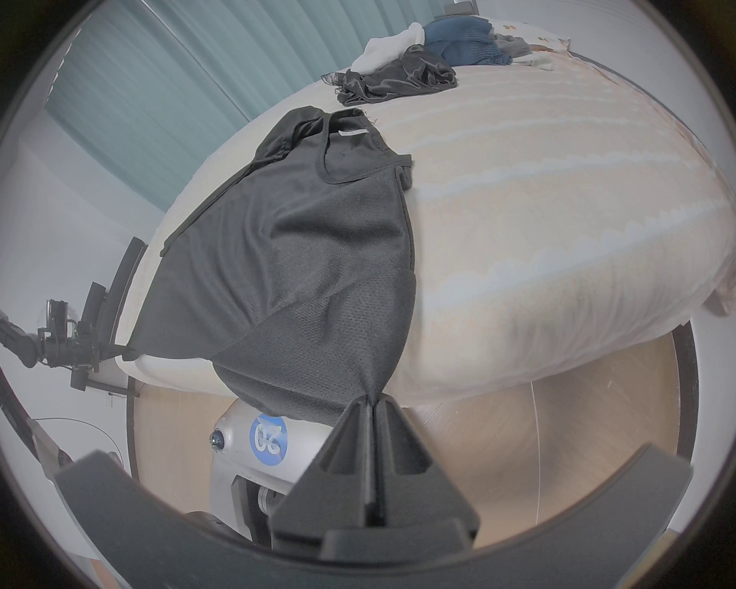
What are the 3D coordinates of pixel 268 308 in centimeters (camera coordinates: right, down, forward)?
(-7.7, 1.1, 14.5)

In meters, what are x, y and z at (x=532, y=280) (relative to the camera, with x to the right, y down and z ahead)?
(0.089, -0.008, 0.088)

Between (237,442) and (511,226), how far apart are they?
509 millimetres

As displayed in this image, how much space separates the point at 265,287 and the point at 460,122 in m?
0.26

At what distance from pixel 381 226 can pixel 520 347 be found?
110 millimetres

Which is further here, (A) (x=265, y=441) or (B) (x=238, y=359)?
(A) (x=265, y=441)

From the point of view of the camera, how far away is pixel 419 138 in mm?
166

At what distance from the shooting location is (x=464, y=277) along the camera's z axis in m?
0.10

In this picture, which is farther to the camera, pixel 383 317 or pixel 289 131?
pixel 289 131

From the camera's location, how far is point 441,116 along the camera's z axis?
0.17 m

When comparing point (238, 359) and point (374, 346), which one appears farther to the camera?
point (238, 359)

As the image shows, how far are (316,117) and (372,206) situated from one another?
247 mm

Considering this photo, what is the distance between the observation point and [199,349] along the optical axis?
6.42 inches

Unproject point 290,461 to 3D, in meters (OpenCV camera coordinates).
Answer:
(-0.122, 0.264, 0.247)

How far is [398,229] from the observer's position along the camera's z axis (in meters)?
0.12

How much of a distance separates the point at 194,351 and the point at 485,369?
26.4cm

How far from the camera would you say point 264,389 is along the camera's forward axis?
0.13 m

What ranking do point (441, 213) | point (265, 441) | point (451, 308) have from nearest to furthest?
point (451, 308) → point (441, 213) → point (265, 441)

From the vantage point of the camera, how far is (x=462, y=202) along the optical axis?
0.391 ft

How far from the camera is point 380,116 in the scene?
0.22 metres

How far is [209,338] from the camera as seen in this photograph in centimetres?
16.2

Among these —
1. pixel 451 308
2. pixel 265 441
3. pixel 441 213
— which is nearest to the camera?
pixel 451 308

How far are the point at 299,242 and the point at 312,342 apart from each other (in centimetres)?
8.4
